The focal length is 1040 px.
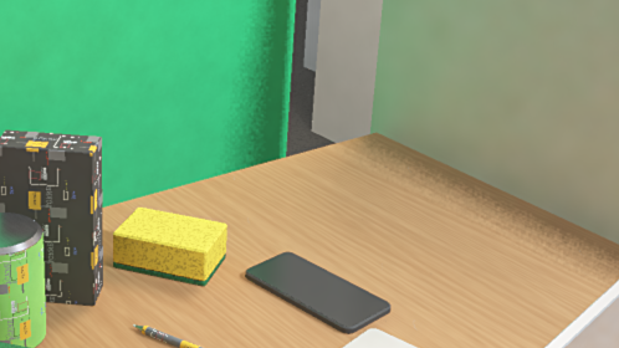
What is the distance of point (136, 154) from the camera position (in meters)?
1.44

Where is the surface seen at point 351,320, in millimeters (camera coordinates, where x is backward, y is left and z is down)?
(-983, -38, 136)

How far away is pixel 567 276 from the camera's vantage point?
1.11 m

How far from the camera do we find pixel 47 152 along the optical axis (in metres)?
0.92

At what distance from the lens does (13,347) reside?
853mm

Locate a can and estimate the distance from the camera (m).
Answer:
[1, 281], 0.860 m

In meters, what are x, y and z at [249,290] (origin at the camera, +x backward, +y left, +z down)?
(-1.033, 0.060, 0.115)

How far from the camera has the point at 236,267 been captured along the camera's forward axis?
107.2 centimetres

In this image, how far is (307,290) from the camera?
102.6cm

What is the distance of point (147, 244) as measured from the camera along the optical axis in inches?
40.52

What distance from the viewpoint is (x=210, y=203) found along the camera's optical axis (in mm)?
1204

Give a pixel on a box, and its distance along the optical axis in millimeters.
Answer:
(59,203), 939 millimeters
